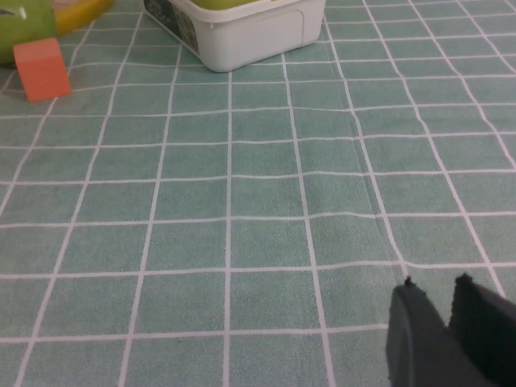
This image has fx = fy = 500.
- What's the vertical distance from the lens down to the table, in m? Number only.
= 0.218
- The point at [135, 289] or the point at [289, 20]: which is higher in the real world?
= point at [289, 20]
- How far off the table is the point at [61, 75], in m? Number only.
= 0.018
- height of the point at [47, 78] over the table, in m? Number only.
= 0.018
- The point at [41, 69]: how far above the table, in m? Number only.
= 0.026
